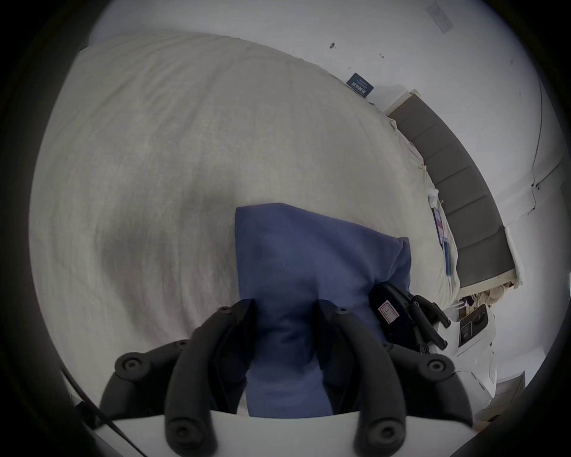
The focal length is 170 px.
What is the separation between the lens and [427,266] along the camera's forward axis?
319mm

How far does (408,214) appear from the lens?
1.093 feet

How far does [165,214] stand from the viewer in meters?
0.107

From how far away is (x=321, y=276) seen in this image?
0.445 feet

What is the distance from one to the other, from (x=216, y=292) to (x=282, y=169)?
0.139 m

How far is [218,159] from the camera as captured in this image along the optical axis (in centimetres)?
14.4

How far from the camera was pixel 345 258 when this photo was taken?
153 millimetres

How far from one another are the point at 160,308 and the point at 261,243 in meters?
0.089

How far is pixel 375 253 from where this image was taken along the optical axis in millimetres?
166

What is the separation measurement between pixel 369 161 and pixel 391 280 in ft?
0.840

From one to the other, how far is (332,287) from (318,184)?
0.123 meters

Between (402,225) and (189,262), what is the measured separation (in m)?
0.359

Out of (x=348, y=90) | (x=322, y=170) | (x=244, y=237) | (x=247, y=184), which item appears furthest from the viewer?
(x=348, y=90)

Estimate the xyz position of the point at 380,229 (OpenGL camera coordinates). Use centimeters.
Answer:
(14.8, -0.1, -24.0)

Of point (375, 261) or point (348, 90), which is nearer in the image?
point (375, 261)

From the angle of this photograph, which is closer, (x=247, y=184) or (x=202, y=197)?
(x=202, y=197)

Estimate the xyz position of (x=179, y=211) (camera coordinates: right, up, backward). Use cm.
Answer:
(-8.2, 1.3, -11.3)

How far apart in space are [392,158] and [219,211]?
0.519m

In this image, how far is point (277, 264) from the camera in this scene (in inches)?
4.90

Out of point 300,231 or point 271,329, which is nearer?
point 271,329

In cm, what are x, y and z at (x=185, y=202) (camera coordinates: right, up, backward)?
(-8.0, 2.1, -11.7)

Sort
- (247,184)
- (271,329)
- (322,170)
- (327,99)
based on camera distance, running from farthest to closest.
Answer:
1. (327,99)
2. (322,170)
3. (247,184)
4. (271,329)

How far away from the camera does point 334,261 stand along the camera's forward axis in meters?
0.147
